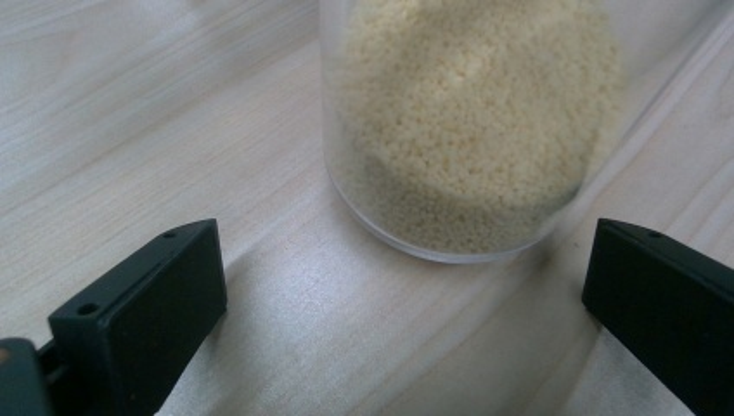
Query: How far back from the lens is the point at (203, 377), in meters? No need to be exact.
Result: 0.10
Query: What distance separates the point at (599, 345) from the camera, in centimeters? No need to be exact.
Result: 10
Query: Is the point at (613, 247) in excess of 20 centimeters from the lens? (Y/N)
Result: N
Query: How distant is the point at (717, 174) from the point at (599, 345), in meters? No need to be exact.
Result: 0.10
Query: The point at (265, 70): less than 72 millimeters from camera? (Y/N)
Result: N
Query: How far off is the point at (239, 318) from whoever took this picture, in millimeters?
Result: 118
